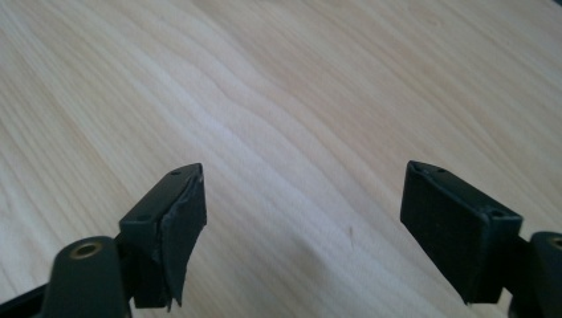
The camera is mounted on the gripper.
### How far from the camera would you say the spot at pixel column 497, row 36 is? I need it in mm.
About 256 millimeters

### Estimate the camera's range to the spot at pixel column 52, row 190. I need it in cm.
About 12.1 centimeters

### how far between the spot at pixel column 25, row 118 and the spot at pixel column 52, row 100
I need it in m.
About 0.014 meters

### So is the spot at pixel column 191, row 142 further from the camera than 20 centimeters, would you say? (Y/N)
N

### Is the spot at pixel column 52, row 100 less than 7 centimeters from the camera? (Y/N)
N

